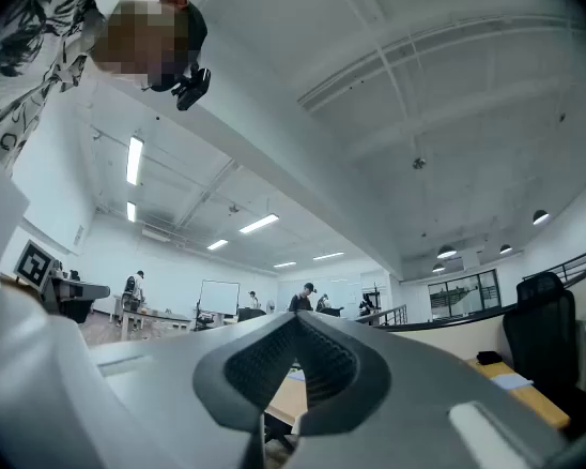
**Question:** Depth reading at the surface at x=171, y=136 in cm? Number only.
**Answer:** 202

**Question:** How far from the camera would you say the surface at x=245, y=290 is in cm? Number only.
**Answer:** 617

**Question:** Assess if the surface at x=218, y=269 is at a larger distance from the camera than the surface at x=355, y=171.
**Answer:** yep

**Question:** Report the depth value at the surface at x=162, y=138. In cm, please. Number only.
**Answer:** 202

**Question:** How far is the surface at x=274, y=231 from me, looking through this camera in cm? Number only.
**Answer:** 538

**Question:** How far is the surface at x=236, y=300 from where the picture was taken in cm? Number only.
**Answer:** 425

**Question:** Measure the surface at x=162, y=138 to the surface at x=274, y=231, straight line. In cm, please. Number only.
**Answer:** 400

